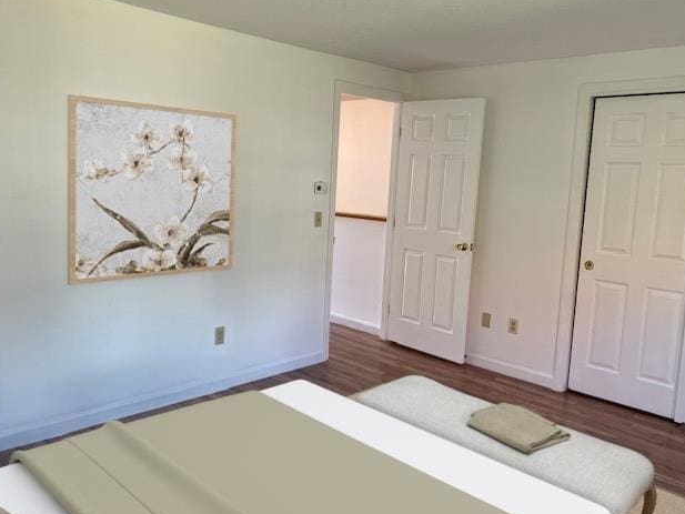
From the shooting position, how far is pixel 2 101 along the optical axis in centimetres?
263

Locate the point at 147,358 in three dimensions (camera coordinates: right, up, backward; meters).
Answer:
(-1.11, -0.57, -3.33)

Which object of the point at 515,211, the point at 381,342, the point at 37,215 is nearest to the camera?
the point at 37,215

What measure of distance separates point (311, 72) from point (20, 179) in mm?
1959

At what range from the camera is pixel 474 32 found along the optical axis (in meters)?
3.22

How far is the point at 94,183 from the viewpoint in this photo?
117 inches

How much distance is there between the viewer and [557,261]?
394cm

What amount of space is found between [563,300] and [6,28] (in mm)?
3527

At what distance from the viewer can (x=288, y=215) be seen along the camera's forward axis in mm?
3927

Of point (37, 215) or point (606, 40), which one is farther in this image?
point (606, 40)

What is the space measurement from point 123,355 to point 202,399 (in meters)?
0.60

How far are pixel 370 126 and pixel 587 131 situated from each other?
77.9 inches

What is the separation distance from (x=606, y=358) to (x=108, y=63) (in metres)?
3.43

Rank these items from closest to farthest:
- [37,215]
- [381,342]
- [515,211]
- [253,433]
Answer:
1. [253,433]
2. [37,215]
3. [515,211]
4. [381,342]

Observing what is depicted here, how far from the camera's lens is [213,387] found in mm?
3681

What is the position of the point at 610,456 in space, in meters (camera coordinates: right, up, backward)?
(0.97, -0.72, -2.10)

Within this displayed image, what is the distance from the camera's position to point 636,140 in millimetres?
3563

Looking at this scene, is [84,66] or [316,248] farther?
[316,248]

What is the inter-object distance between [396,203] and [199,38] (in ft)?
6.81

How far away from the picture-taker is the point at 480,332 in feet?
14.5

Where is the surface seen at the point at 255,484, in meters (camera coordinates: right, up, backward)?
(-0.25, -0.65, -1.68)

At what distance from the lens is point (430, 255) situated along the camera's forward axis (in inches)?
178
